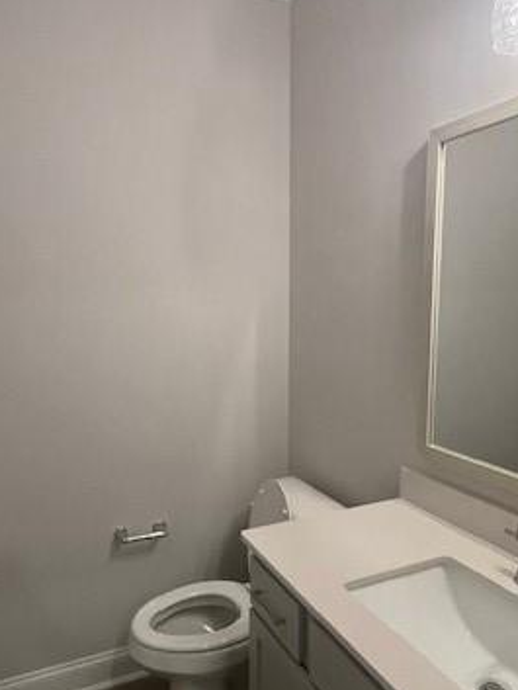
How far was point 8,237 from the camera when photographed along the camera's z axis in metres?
1.67

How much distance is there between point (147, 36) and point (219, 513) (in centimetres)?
178

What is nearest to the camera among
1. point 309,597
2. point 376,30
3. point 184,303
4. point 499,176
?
point 309,597

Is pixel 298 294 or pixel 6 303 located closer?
pixel 6 303

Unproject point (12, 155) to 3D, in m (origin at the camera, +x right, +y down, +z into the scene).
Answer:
(-0.79, -0.60, 1.66)

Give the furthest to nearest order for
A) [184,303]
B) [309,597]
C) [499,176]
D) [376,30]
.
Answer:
[184,303]
[376,30]
[499,176]
[309,597]

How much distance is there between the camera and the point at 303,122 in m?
1.99

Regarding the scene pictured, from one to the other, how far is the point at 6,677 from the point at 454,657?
5.18ft

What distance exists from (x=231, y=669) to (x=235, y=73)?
2.04 metres

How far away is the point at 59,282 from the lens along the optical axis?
5.74ft

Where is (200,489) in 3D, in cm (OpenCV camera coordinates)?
(-24, 58, 205)

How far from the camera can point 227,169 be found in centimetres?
198

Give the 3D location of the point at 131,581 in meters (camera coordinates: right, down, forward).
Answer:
(-0.50, 0.92, 1.95)

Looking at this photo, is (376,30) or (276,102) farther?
(276,102)

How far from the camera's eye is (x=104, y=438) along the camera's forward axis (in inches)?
73.3

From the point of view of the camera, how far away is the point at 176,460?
1.99 meters

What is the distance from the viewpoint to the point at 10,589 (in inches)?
69.2

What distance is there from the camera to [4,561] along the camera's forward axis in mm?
1739

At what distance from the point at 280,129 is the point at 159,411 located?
1184 millimetres

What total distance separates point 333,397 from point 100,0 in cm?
155

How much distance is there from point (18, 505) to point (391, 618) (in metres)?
1.28

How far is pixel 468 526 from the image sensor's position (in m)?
1.34

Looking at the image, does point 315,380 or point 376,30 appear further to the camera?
point 315,380
